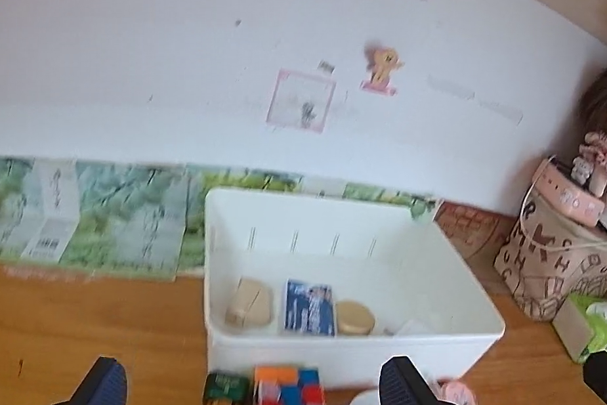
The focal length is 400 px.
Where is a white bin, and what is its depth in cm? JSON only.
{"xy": [439, 343], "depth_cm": 34.1}
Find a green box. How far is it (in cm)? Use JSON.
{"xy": [226, 389], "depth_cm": 32.4}
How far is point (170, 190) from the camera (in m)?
0.524
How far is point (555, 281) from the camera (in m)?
0.469
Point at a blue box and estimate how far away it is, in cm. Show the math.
Location: (309, 307)
Edge pixels: (285, 306), (333, 310)
Apparent size = √((333 - 285)² + (310 - 306)²) = 48 px
Physical size ≈ 5.3 cm
Distance from the camera = focal length · physical size / apparent size = 400 · 5.3 / 48 = 44.2 cm
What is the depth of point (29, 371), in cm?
34.1
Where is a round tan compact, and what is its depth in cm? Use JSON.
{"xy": [355, 318], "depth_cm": 44.4}
